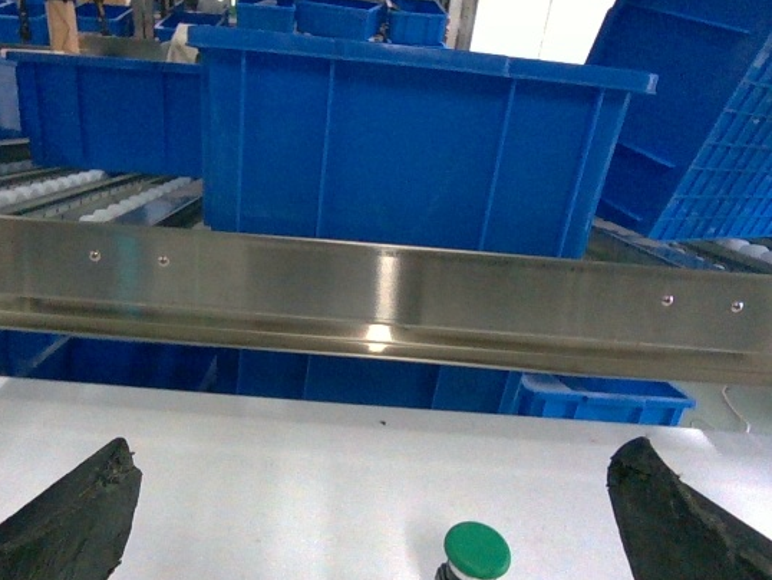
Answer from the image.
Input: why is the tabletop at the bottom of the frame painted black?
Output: It isn't black, the tabletop surface is white.
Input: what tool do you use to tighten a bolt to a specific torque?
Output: A torque wrench.
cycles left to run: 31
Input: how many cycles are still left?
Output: There are 31 cycles left to run.
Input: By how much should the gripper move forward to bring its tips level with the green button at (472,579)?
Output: Roughly 13.0 cm.
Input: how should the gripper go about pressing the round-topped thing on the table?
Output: Close the fingers, line up over the center of the cap, and push straight down gently so it doesn't tip or slide.
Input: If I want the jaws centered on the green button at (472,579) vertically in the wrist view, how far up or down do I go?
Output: Moving 20.7 cm down aligns it.
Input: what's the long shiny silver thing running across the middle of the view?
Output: It's a metal rail or beam, part of the frame in front of the blue bins.
